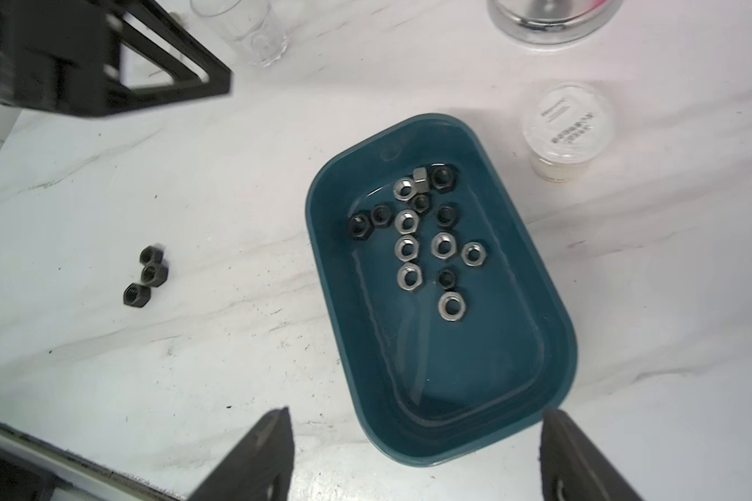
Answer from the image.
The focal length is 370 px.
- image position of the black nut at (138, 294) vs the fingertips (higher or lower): higher
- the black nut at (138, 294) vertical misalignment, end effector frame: down: 16.2 cm
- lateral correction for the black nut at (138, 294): left
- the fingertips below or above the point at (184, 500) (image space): above
